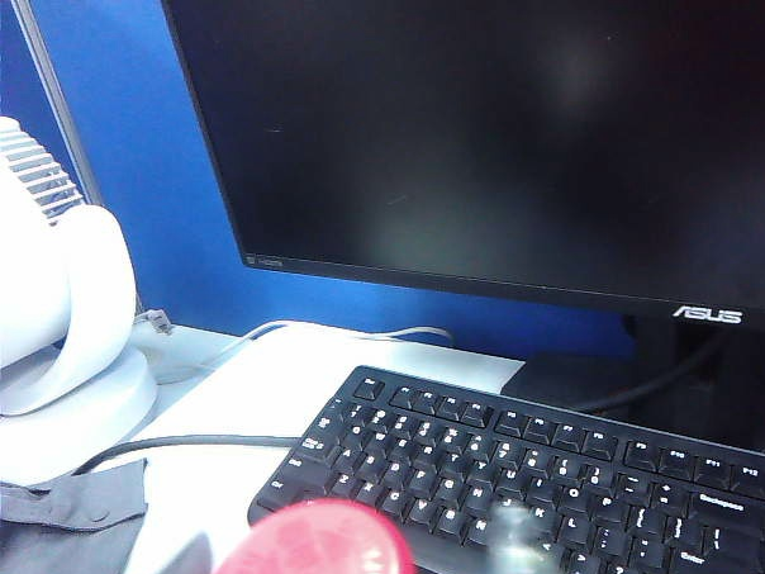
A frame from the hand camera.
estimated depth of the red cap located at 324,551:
9.0 cm
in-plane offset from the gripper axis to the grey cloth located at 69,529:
22.1 cm left, 24.4 cm down
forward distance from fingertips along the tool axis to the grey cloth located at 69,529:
17.9 cm
